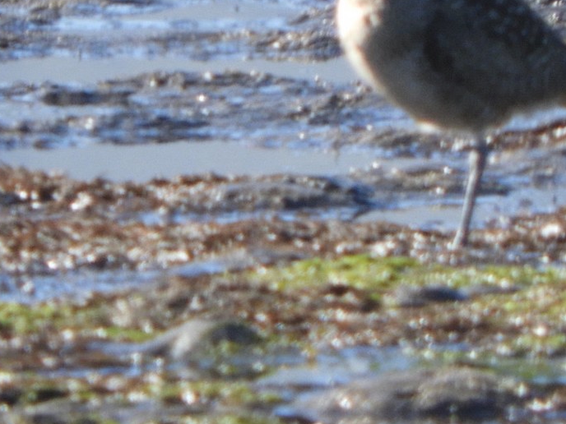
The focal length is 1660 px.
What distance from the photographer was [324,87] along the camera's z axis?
809cm

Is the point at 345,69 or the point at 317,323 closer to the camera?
the point at 317,323

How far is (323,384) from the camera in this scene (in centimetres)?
439

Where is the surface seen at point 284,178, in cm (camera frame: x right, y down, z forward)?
(0, -13, 665)

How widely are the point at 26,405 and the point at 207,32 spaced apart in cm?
506

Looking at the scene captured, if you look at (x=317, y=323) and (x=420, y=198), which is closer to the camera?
(x=317, y=323)

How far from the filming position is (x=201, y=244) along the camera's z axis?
230 inches

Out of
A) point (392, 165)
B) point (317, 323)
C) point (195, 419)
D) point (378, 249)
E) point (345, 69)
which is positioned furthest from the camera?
point (345, 69)

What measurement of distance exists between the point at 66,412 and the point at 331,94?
3964 millimetres

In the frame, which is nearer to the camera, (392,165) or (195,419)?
(195,419)

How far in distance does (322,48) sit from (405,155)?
1.83 metres

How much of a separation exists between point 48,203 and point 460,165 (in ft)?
5.69

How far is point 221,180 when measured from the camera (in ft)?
21.9

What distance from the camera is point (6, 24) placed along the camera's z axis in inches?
368

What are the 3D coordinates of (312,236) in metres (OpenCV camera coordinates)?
(0.11, 0.09, 5.98)

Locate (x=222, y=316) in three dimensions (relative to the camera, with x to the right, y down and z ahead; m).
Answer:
(-0.18, 0.31, 4.92)

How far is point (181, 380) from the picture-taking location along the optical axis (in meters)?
4.46

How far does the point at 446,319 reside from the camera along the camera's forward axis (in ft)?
16.1

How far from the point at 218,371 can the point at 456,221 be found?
2.02m

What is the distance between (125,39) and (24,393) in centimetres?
485

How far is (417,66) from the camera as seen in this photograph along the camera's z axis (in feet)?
19.2

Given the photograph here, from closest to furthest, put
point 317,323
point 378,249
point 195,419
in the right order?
point 195,419, point 317,323, point 378,249

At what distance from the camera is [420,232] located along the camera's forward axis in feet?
19.9
